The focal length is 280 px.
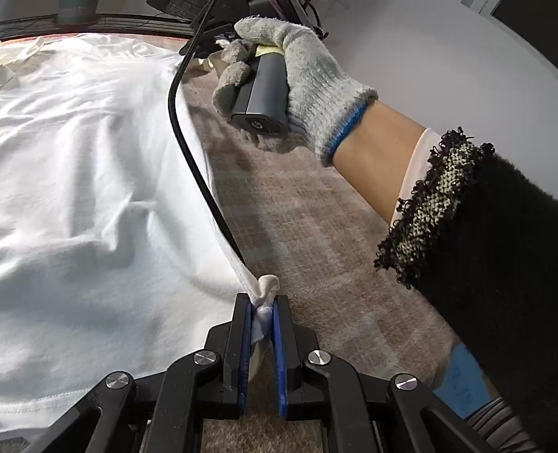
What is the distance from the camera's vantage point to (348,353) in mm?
185

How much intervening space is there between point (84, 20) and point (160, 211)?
0.854m

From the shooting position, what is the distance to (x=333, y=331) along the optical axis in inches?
7.53

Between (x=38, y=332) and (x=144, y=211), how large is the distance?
10.4cm

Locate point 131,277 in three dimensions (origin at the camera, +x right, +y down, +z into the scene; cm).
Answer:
(-8.5, 2.9, 14.6)

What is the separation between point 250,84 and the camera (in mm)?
170

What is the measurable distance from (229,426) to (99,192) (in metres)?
0.168

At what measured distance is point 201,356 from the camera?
7.4 cm

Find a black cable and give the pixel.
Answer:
(185,146)

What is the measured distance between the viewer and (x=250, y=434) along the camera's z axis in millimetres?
122

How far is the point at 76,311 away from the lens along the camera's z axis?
0.116 metres

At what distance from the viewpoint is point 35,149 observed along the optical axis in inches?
6.14

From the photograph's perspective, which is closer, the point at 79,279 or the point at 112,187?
the point at 79,279

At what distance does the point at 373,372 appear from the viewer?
7.21 inches

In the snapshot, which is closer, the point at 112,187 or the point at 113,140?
the point at 112,187

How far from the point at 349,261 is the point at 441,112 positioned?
982mm

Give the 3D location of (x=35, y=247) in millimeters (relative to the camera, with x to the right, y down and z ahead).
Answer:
(-139, 11, 116)

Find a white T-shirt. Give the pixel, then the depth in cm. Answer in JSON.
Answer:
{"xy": [76, 199], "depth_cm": 15.2}

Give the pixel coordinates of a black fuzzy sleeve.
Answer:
[511, 272]

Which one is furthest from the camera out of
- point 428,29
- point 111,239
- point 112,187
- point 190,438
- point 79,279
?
point 428,29

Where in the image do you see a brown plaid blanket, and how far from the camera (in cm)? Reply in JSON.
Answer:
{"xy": [305, 199], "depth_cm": 27.2}
